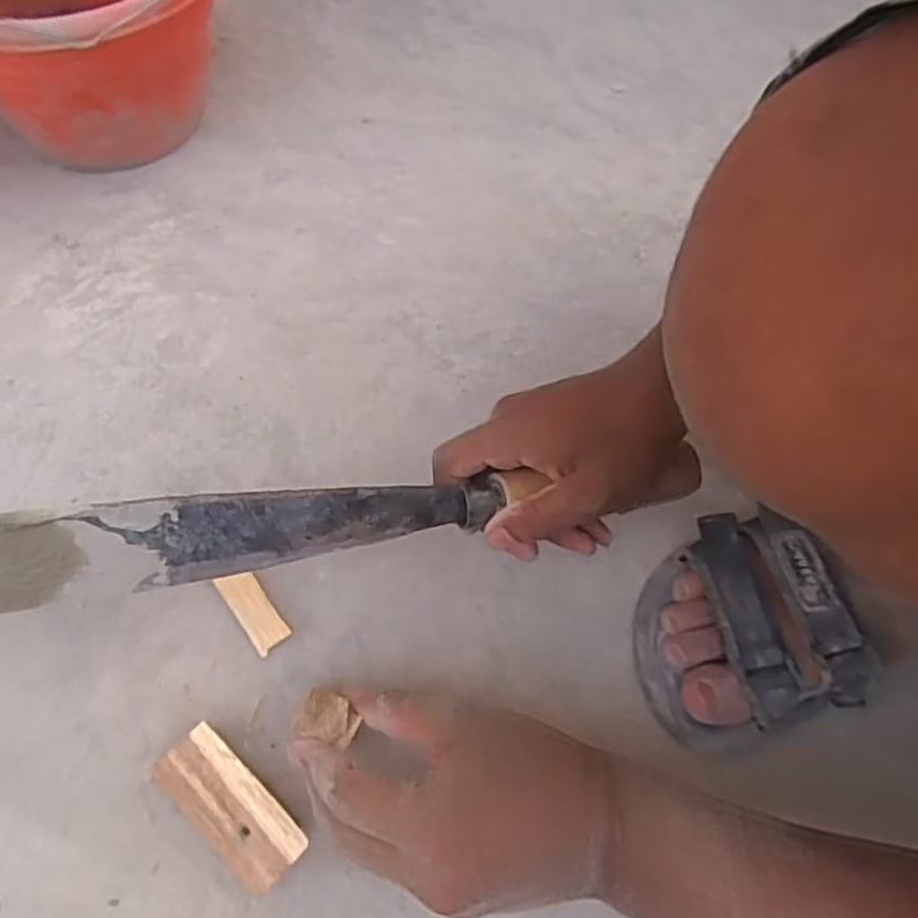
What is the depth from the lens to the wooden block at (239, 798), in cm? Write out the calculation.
Edge pixels: (175, 744), (286, 874)
Real size across the line of sight ≈ 8.9 cm
Size in pixels = √((286 − 175)² + (874 − 744)²) = 171 px
Focal length ≈ 720 px
Depth = focal length × real size / size in pixels = 720 × 8.9 / 171 = 37.5 cm
